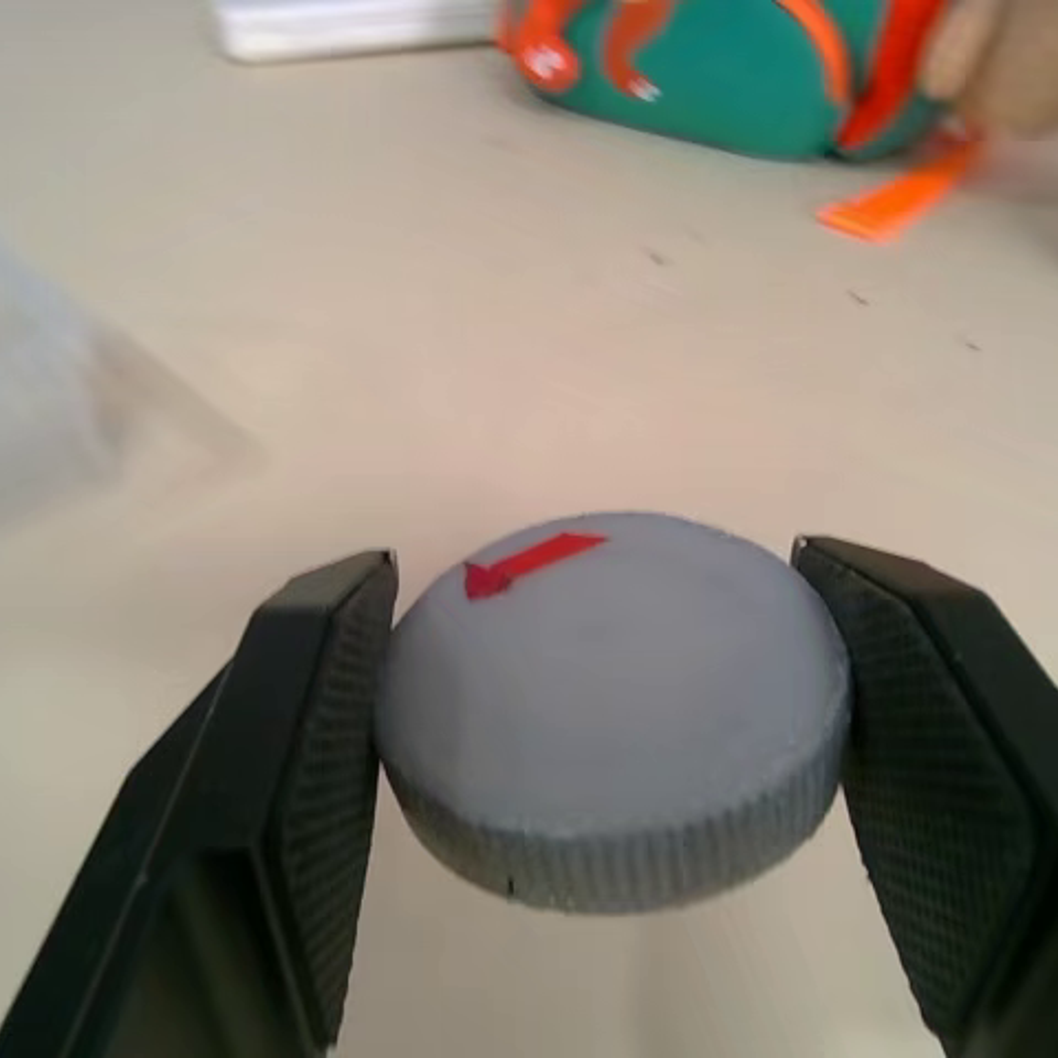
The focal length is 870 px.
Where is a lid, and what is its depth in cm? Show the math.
Pixel: (611, 702)
Edges: (375, 713), (849, 713)
Span in pixels = 849 - 375 = 474 px
True span ≈ 4.4 cm
Depth = focal length * true span / span in pixels = 870 * 4.4 / 474 = 8.1 cm
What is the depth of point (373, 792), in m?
0.081
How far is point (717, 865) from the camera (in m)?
0.070
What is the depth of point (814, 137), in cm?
36.7
